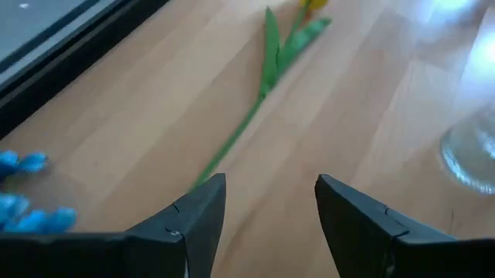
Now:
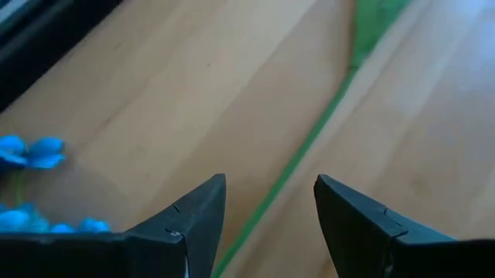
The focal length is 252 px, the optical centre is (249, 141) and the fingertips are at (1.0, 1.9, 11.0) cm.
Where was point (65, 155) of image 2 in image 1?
[47, 163]
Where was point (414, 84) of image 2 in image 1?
[306, 105]
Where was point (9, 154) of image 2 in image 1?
[7, 162]
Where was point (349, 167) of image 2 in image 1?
[258, 163]
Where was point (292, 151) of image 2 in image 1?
[215, 154]
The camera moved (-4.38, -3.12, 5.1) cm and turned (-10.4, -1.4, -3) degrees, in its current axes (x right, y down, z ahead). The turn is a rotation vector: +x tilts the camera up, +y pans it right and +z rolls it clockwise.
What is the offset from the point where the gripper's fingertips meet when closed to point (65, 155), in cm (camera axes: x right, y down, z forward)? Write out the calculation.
Match in image 1: (47, 163)
Lens distortion: small
Without the rotation = (47, 163) rotated by (10.4, 1.4, 3) degrees = (56, 107)
Disparity in y = 107 − 155 = -48 px
Pixels from centre = 107 − 141 = -34 px
Depth = (focal length × move down − pixels from centre × move ahead) ÷ disparity = (252 × (-3.12) − (-34) × 5.1) ÷ (-48) = (-786.24 − (-173.4)) ÷ (-48) = -612.84 ÷ (-48) = 12.8 cm
Right of the camera ≈ -9.5 cm
Down from the camera ≈ 0.7 cm
Offset = (right, down, depth) − fingertips = (-9.5, 0.7, 12.8) − (1.0, 1.9, 11.0) = (-10.5, -1.2, 1.8) cm
Would the fingertips close on that exact spot? no
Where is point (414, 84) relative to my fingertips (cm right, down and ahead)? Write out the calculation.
Match in image 1: (306, 105)
Lens distortion: small
Without the rotation = (306, 105) rotated by (10.4, 1.4, 3) degrees = (318, 60)
Disparity in x = 318 − 414 = -96 px
Pixels from centre = 318 − 249 = 69 px
Depth = (focal length × move right − pixels from centre × move ahead) ÷ disparity = (252 × (-4.38) − 69 × 5.1) ÷ (-96) = (-1103.76 − 351.9) ÷ (-96) = -1455.66 ÷ (-96) = 15.2 cm
Right of the camera = (x − centre x) × depth ÷ focal length = (414 − 249) × 15.2 ÷ 252 = 10.0 cm
Down from the camera = (y − centre y) × depth ÷ focal length = (84 − 141) × 15.2 ÷ 252 = -3.4 cm
Offset = (right, down, depth) − fingertips = (10.0, -3.4, 15.2) − (1.0, 1.9, 11.0) = (9.0, -5.3, 4.2) cm
Would the fingertips close on that exact spot? no
